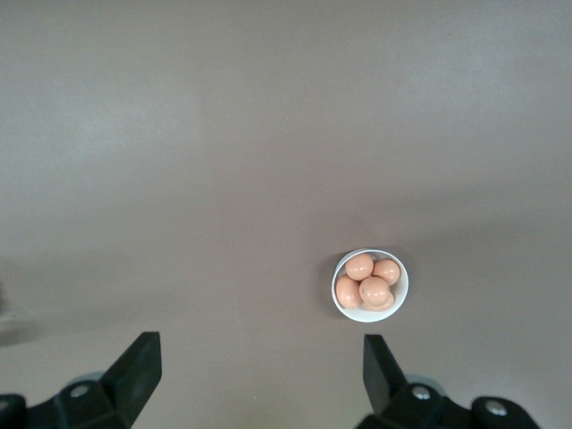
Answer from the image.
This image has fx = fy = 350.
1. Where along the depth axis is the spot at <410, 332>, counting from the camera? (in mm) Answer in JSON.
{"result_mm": 588}
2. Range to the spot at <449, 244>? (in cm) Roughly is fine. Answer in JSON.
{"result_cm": 56}
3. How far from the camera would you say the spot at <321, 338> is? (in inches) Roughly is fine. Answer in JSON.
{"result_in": 23}
